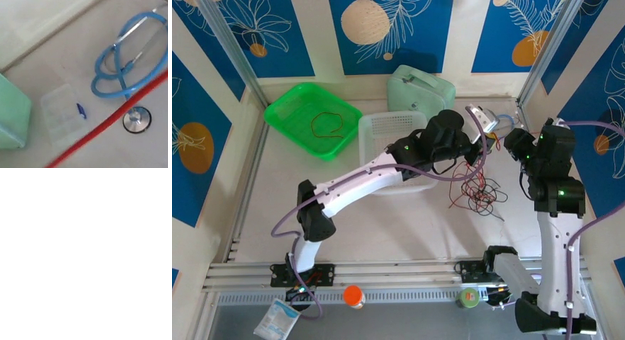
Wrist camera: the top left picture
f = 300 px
1. How far is the blue stethoscope at x=134, y=63 from me, looking through this camera?
53.8 centimeters
2. How far is the point at x=46, y=148 from me, looking through this camera?
52.5 centimeters
3. How far is the point at x=144, y=88 from me, looking through this camera?
49.8 centimeters
4. How far is the point at x=26, y=133 from me, looking through this camera?
53.8 centimeters
5. How far is the point at x=161, y=103 from me, looking through this camera?
48.0 centimeters
6. How far is the point at x=155, y=138 from me, looking through this camera?
45.4 centimeters
